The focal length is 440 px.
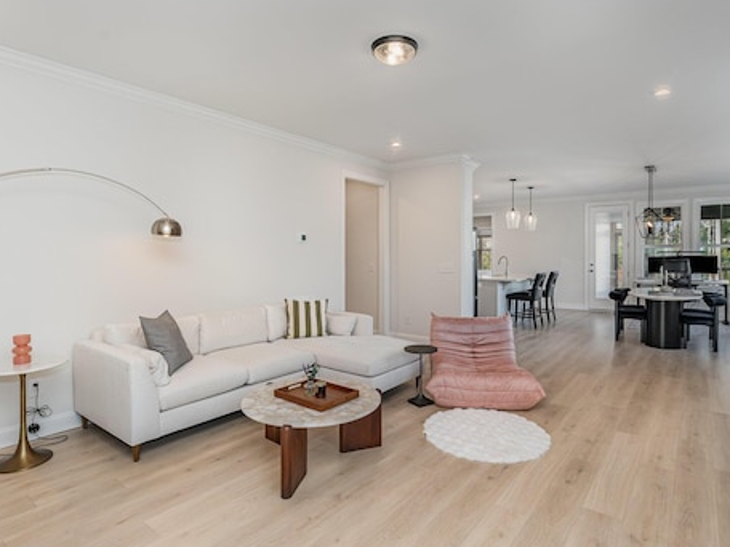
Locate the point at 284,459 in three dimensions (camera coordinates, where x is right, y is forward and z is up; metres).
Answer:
(-0.44, 2.44, -1.02)

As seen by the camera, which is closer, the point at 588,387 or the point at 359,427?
the point at 359,427

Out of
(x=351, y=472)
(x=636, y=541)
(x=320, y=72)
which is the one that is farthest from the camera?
(x=320, y=72)

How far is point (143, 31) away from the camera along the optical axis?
8.97ft

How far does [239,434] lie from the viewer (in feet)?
10.8

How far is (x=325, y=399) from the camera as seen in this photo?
2778mm

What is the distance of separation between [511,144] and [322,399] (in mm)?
4078

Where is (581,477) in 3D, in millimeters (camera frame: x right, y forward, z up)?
(1298, 2616, -1217)

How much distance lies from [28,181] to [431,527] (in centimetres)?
350

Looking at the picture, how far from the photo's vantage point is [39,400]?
325 centimetres

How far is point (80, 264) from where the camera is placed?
3.44m

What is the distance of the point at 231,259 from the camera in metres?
4.50

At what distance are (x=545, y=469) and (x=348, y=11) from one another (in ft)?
9.80

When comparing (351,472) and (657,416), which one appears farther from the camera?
(657,416)

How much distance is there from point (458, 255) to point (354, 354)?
8.51 ft

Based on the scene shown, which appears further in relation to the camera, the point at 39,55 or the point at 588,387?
the point at 588,387

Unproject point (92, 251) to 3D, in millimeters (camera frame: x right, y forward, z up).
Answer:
(-2162, 3501, 176)

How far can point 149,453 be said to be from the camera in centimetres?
301

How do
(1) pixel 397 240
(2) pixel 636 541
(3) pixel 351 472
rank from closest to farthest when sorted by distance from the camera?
1. (2) pixel 636 541
2. (3) pixel 351 472
3. (1) pixel 397 240

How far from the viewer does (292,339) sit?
4.52 meters

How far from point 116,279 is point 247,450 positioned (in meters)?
1.81

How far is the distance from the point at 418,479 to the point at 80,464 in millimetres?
2145

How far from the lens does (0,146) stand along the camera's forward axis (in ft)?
10.0
